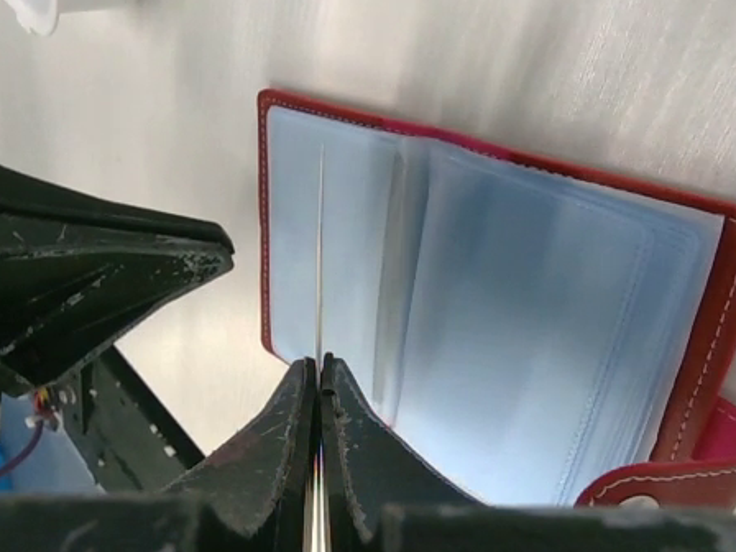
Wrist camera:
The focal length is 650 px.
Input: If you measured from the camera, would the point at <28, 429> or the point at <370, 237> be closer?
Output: The point at <370, 237>, it seems.
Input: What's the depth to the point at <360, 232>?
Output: Close to 7.7 inches.
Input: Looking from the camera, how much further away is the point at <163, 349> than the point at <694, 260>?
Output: Estimated 8.1 inches.
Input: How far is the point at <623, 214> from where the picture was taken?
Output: I'd estimate 5.5 inches.
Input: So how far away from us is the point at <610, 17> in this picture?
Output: 5.4 inches from the camera.
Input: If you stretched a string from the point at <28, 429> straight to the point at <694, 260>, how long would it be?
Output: The distance is about 24.2 inches.
